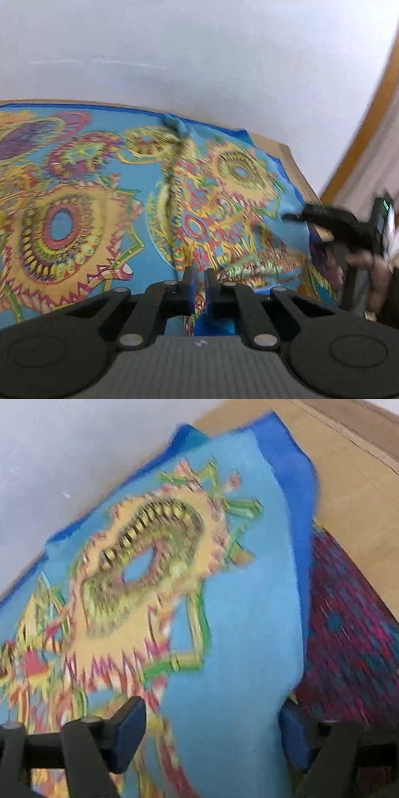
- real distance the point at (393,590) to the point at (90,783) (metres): 0.133
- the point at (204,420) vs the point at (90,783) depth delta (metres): 0.435
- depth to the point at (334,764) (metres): 0.071
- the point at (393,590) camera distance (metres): 0.136
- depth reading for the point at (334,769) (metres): 0.069
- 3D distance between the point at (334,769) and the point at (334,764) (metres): 0.002
